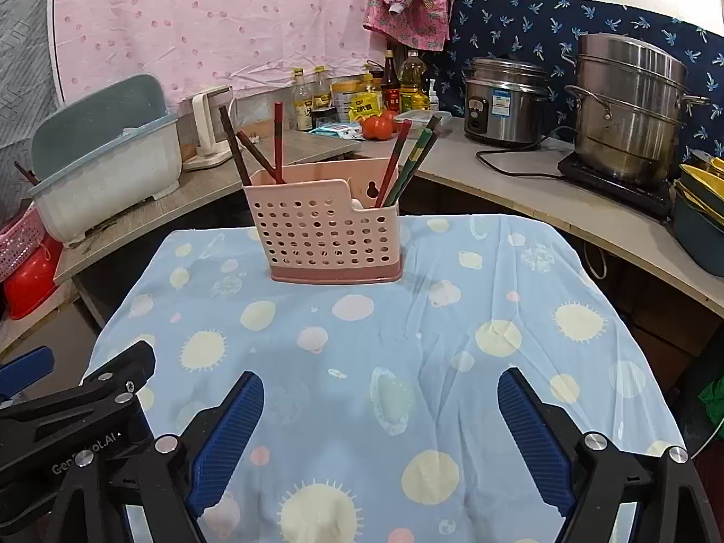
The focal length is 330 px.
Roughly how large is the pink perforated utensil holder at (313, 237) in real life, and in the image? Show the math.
Real size ≈ 16.2 cm
Opposite edges: (317, 162), (329, 283)
Size in pixels = √((329 − 317)² + (283 − 162)²) = 122 px
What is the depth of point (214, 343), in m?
0.360
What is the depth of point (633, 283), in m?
0.533
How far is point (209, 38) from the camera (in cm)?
66.7
